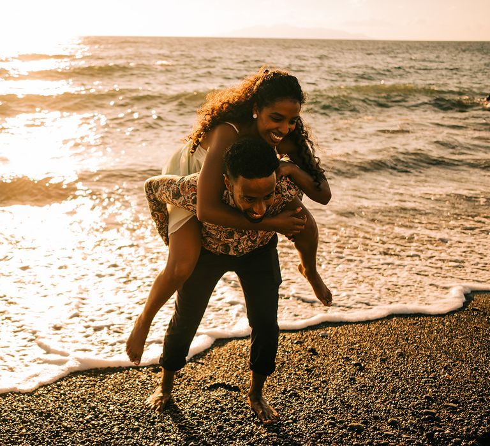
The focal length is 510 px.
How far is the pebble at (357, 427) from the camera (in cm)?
297.1
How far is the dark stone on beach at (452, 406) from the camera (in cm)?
313.3
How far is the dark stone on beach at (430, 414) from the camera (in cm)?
307.0
